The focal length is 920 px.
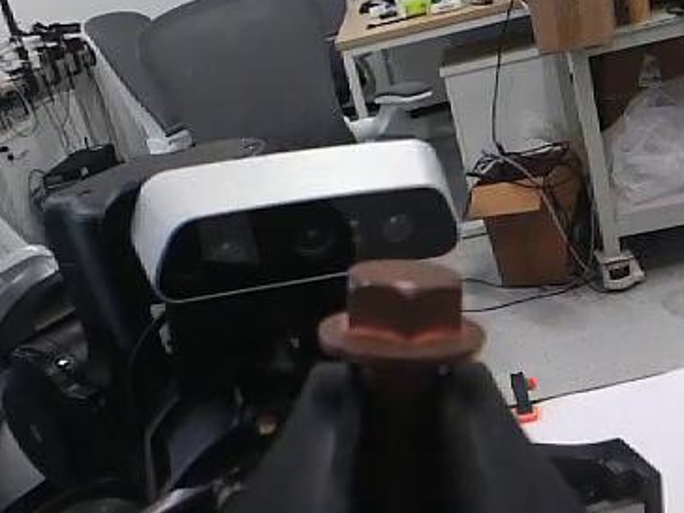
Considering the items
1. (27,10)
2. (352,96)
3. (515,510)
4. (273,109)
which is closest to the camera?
(515,510)

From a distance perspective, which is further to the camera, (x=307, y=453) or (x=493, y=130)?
(x=493, y=130)

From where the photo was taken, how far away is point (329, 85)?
93.81 inches

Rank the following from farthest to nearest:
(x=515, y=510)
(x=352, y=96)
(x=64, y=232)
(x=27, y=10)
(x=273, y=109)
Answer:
(x=27, y=10), (x=352, y=96), (x=273, y=109), (x=64, y=232), (x=515, y=510)

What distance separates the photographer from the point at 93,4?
3792 millimetres

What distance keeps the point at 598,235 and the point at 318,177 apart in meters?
2.291

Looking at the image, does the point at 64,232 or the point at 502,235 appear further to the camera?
the point at 502,235

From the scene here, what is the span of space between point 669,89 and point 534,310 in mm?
821

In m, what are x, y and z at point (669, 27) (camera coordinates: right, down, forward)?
(0.788, -0.550, 2.143)

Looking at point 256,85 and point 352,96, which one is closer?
point 256,85

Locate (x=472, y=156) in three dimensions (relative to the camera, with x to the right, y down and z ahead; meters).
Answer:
(0.417, -0.317, 2.899)

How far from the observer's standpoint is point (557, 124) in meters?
2.739

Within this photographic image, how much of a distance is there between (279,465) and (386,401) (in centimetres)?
1.9

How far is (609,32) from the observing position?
83.33 inches

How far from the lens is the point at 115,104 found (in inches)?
169.05

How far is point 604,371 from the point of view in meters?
2.029

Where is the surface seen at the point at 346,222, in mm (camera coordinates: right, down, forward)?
(1, -6, 174)

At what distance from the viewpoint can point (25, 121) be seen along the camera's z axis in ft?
12.973

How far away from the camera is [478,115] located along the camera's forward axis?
9.300 feet

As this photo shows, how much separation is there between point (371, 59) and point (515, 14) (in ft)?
1.927

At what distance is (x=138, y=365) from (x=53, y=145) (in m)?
4.064

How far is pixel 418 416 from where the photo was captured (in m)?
0.108

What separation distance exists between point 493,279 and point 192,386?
2.426 metres
